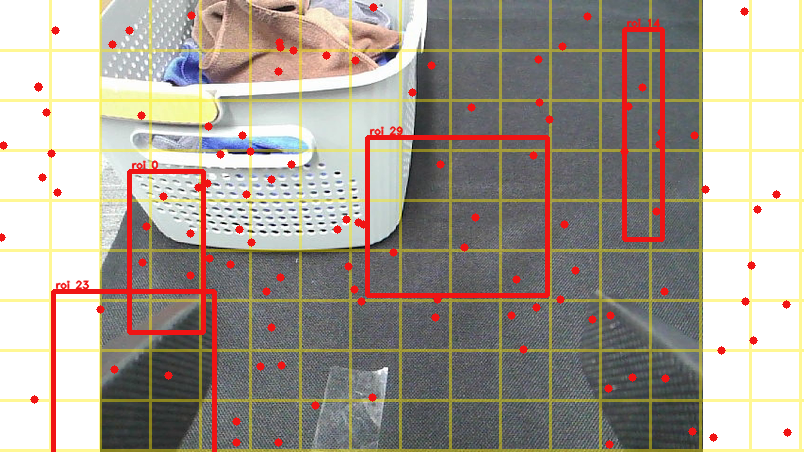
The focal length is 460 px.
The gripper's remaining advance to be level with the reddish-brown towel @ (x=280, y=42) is 0.39 metres.
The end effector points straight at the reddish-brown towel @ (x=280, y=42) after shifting 0.11 metres left and 0.06 metres up.
